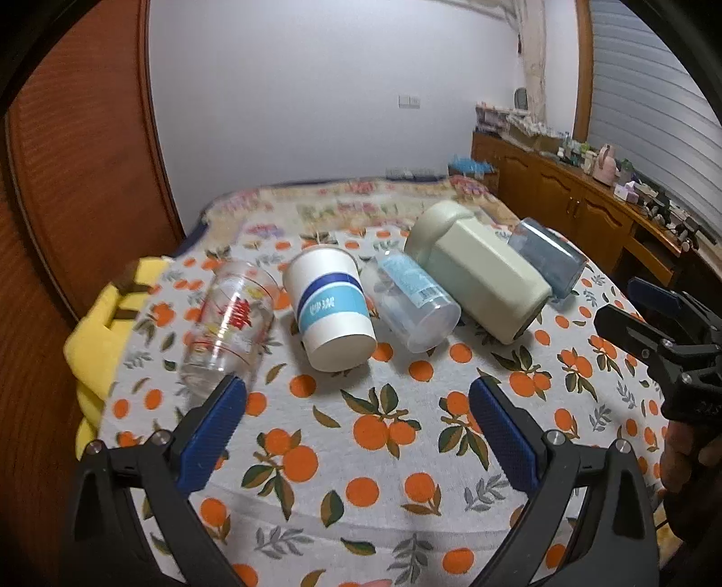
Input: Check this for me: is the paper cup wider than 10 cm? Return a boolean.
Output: False
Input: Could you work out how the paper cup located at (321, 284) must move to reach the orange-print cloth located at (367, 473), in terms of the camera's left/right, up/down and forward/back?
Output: 3.3 cm to the right, then 12.6 cm down, then 5.0 cm back.
